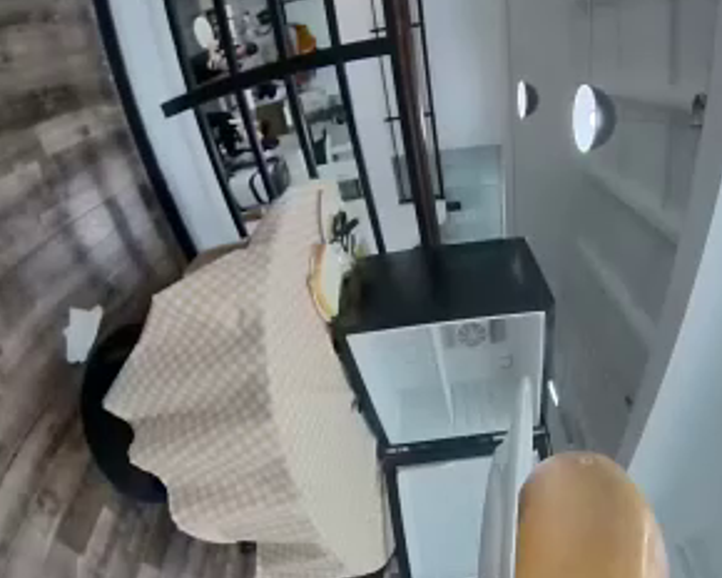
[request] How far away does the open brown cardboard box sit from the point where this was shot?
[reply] no open brown cardboard box visible
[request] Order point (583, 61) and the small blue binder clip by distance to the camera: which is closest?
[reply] can't see any small blue binder clip
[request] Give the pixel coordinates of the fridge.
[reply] (456, 372)
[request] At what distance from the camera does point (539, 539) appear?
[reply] about 0.09 metres
